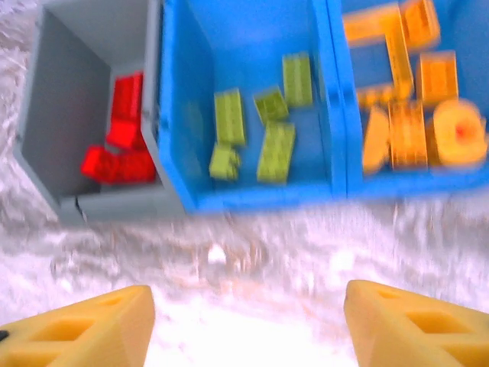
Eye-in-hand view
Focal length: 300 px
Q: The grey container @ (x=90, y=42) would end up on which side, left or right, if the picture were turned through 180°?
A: Right.
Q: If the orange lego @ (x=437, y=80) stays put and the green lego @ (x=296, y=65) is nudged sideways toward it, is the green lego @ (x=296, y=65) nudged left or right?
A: Right.
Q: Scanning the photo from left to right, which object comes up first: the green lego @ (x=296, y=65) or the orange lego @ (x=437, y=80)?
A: The green lego.
